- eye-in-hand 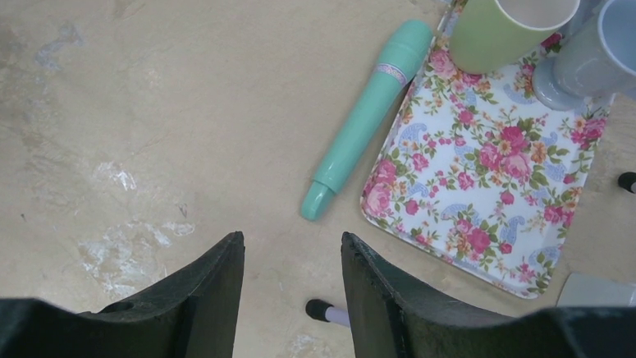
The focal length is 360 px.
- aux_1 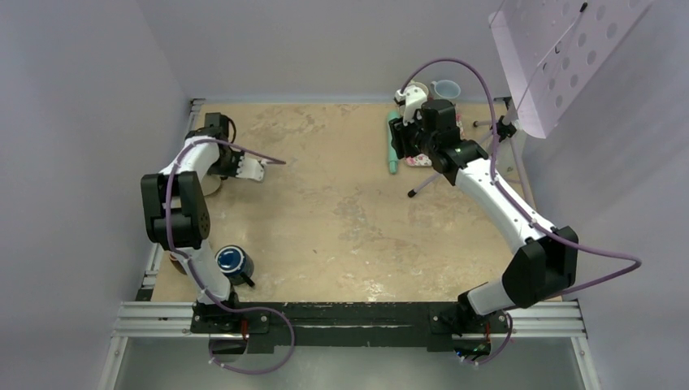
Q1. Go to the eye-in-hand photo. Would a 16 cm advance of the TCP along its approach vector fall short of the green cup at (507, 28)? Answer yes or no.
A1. yes

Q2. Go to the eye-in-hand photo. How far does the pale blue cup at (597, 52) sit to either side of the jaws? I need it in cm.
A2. Approximately 27.5 cm to the right.

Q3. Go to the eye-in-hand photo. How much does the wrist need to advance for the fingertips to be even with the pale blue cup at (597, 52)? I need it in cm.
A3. It's 22.9 cm.

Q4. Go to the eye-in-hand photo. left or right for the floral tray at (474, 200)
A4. The answer is right.

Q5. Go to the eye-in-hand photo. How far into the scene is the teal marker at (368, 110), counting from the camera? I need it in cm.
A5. Close to 35.7 cm.

